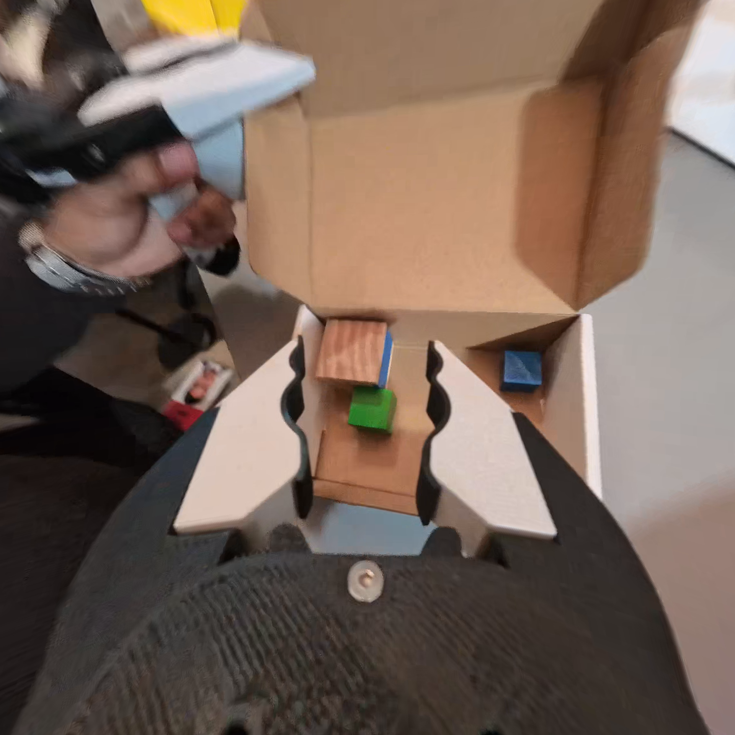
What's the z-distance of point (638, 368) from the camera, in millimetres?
187 mm
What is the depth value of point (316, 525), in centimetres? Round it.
20 cm
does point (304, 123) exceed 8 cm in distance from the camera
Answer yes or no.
yes
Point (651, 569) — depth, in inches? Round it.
6 in
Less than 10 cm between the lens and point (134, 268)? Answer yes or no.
no
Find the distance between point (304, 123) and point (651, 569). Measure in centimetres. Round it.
30 cm
